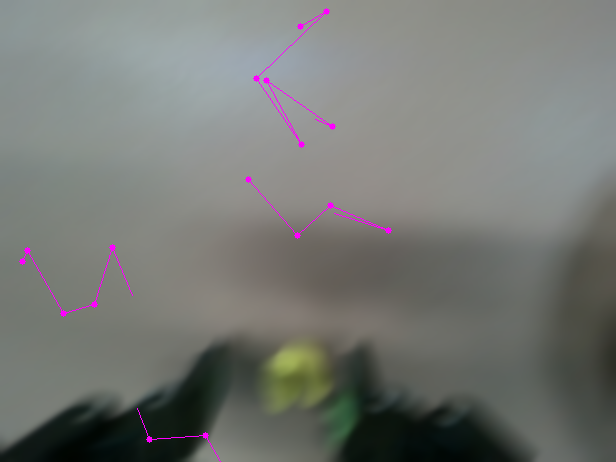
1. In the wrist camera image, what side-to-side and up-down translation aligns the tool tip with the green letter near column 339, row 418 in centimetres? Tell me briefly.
It needs 2.3cm to the right and 2.1cm down.
